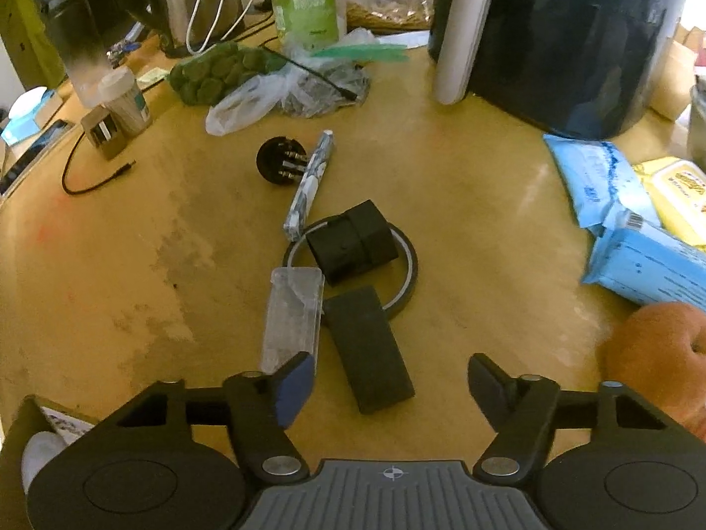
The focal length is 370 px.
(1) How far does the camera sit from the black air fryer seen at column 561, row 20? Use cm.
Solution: 24.0
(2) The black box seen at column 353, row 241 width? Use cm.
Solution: 4.9
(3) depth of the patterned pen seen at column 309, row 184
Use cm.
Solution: 26.4
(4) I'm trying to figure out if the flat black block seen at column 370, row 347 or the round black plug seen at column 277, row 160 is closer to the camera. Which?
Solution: flat black block
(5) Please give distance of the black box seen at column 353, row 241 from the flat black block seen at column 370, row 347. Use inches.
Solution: 2.5
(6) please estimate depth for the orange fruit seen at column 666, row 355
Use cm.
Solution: 15.9
